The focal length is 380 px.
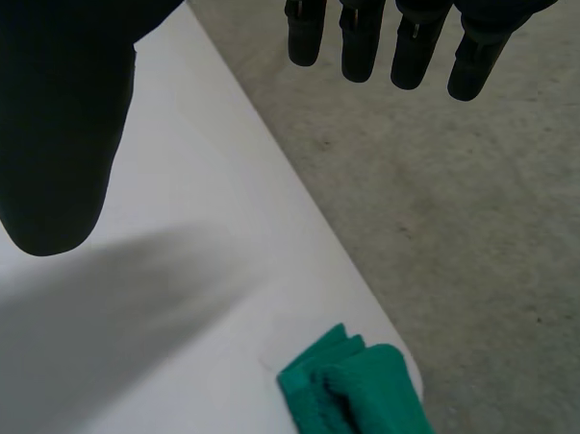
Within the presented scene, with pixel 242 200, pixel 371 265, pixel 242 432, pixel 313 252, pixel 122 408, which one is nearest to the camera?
pixel 122 408

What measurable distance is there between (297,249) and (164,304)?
0.867 ft

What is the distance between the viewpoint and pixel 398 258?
26.09 inches

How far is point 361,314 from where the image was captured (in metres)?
0.582

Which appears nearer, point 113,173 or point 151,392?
point 151,392

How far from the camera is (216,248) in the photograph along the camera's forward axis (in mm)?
365

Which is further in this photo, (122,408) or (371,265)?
(371,265)

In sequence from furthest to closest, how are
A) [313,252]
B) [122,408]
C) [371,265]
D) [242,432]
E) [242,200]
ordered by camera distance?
[371,265]
[313,252]
[242,200]
[242,432]
[122,408]

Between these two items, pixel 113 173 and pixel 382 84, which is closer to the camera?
pixel 113 173

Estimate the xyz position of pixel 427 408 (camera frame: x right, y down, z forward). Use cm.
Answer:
(24.9, 34.7, 68.2)

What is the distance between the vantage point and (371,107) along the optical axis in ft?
2.104

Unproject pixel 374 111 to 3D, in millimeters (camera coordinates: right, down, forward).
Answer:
(143, -178, 641)

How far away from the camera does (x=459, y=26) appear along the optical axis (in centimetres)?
57.4

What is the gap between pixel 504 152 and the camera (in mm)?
581

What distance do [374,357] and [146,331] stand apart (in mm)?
247

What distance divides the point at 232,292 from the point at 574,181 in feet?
1.736

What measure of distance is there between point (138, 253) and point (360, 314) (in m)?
0.389

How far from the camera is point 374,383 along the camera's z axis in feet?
1.104

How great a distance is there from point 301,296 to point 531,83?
0.462 meters

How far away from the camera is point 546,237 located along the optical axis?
577mm

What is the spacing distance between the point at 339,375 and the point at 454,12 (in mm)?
556

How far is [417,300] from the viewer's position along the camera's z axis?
0.662 m

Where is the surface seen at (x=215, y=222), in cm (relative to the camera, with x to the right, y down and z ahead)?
(-7.6, 0.5, 38.8)
